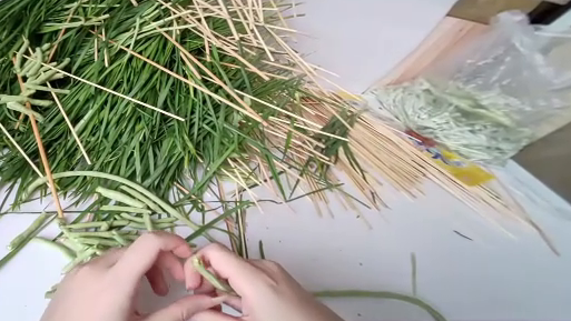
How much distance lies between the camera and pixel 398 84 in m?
0.896

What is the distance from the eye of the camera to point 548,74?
0.637 m

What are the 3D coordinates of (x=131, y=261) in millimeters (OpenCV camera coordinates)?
(-94, 85, 214)

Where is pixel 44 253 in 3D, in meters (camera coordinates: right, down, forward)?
(-0.209, 0.115, 0.282)

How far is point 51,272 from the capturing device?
0.906ft

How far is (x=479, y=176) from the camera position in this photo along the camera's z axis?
72.2 centimetres

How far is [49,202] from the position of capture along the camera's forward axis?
31.3cm

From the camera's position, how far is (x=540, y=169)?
2.992ft

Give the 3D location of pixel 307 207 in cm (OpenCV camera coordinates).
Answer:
(2.1, 7.8, 50.5)

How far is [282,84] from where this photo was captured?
0.522 metres

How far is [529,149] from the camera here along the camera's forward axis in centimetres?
88.2

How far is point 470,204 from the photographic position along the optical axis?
26.48 inches
